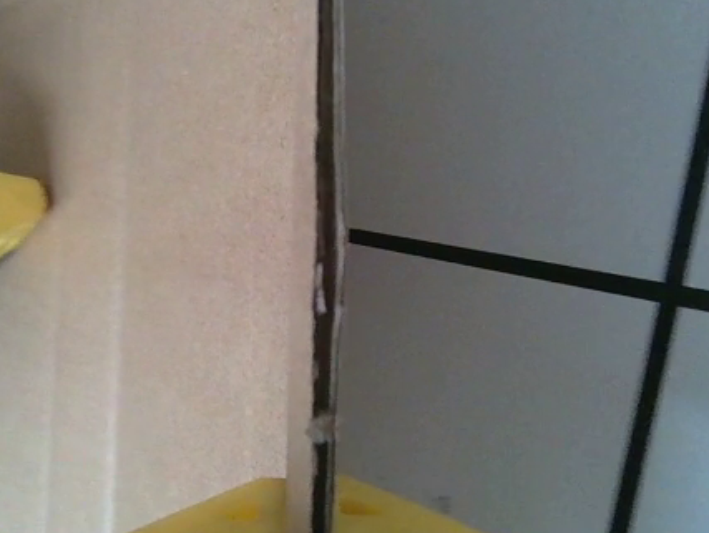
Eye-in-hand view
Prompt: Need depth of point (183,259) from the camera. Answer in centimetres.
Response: 21

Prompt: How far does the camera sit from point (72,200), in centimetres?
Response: 25

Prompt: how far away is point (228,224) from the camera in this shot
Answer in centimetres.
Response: 20

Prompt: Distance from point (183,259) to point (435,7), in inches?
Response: 4

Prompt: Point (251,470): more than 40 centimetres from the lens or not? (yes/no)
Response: no

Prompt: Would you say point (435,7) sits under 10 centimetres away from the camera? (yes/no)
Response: no

